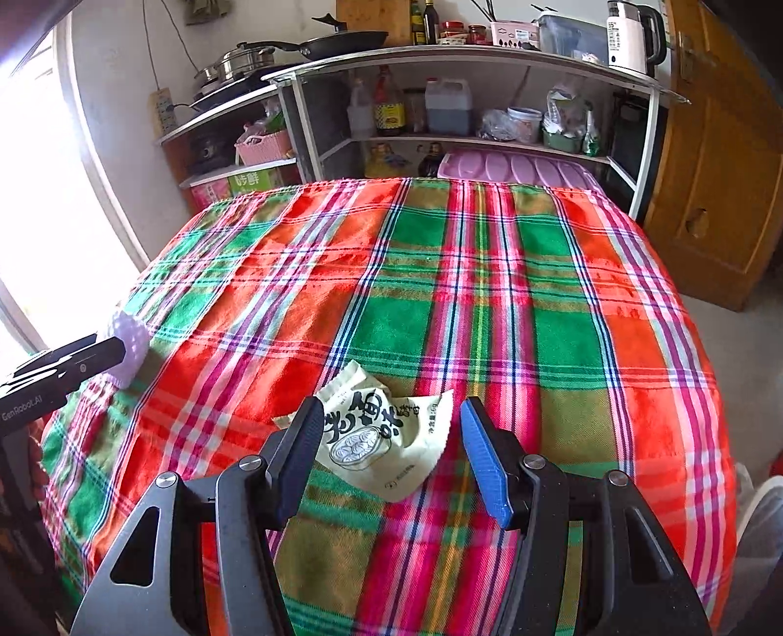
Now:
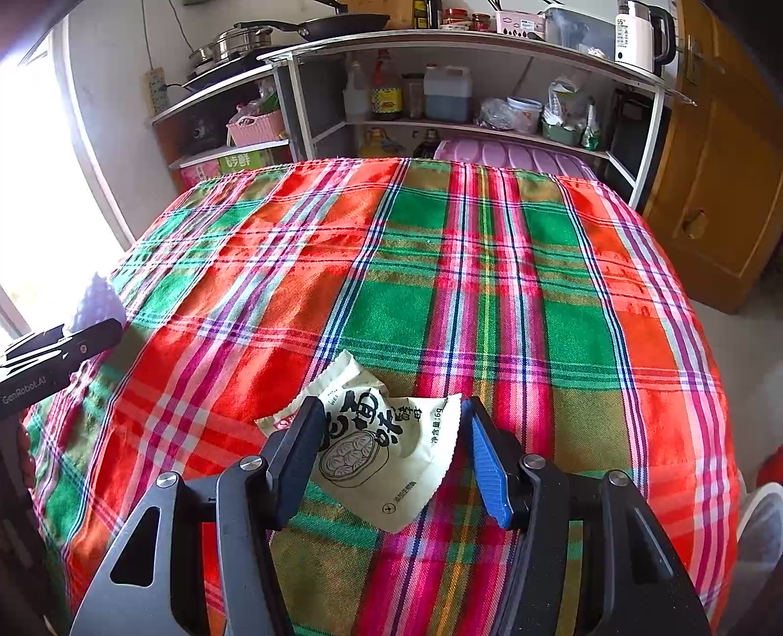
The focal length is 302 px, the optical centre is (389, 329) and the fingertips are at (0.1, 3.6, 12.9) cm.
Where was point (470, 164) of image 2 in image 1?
[468, 181]
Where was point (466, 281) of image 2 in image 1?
[462, 294]
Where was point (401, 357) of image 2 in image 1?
[402, 365]
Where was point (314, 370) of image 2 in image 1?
[325, 376]
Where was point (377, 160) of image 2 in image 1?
[380, 180]
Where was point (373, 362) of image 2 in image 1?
[378, 369]
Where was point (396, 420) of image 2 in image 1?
[397, 415]
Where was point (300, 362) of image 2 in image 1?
[312, 370]
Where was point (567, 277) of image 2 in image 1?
[558, 286]
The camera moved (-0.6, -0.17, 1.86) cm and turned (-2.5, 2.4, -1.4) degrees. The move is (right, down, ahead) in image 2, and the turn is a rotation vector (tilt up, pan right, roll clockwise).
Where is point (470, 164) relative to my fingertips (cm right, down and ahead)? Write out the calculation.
Same point in image 1: (468, 181)
Lens distortion: too large to triangulate
Estimated depth ≈ 27.5 cm
Right of the camera ≈ 8.5 cm
Down from the camera ≈ -17.3 cm
Offset = (right, down, depth) − fingertips = (8.5, -17.3, 27.5) − (0.1, 3.6, 12.9) = (8.4, -20.9, 14.6) cm
Between the fingers? no
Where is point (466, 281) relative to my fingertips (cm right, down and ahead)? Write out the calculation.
Same point in image 1: (462, 294)
Lens distortion: small
Without the rotation = (462, 294) rotated by (2.5, -2.4, 1.4) degrees = (450, 283)
Disparity in x = 450 − 466 = -16 px
Pixels from centre = 450 − 389 = 61 px
Depth = (focal length × move right − pixels from centre × move ahead) ÷ disparity = (302 × (-0.6) − 61 × 1.86) ÷ (-16) = (-181.2 − 113.46) ÷ (-16) = -294.66 ÷ (-16) = 18.4 cm
Right of the camera = (x − centre x) × depth ÷ focal length = (466 − 389) × 18.4 ÷ 302 = 4.7 cm
Down from the camera = (y − centre y) × depth ÷ focal length = (281 − 329) × 18.4 ÷ 302 = -2.9 cm
Offset = (right, down, depth) − fingertips = (4.7, -2.9, 18.4) − (0.1, 3.6, 12.9) = (4.6, -6.5, 5.5) cm
Between the fingers? no
